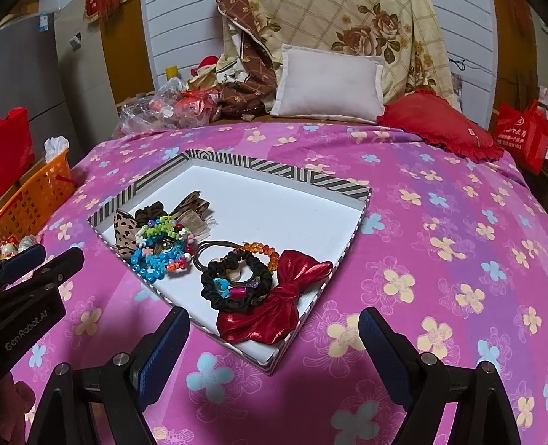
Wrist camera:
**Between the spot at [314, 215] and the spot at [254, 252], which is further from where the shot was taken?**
the spot at [314, 215]

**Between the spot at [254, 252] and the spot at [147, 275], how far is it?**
11.8 cm

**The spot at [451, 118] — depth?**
50.0 cm

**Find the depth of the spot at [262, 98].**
77.8 cm

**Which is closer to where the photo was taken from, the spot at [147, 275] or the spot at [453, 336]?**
the spot at [453, 336]

